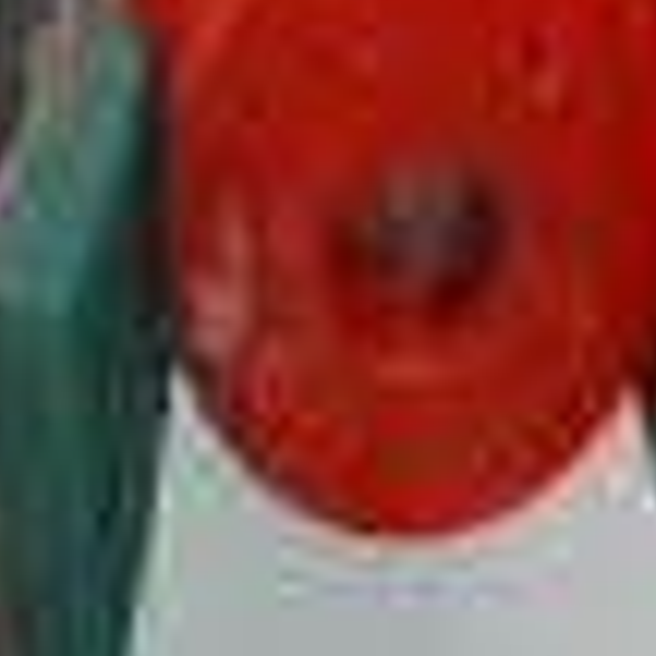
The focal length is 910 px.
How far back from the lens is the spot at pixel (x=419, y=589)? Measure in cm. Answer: Somewhere near 33.2 centimetres.
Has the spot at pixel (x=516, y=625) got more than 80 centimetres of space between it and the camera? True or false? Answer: False
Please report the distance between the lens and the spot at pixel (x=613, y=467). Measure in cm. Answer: I'd estimate 32.7 centimetres.
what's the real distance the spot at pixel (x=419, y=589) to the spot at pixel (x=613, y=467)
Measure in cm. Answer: It comes to 8.5 centimetres.
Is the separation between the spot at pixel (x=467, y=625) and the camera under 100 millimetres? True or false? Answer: False
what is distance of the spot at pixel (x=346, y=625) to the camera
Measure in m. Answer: The spot at pixel (x=346, y=625) sits about 0.333 metres away.
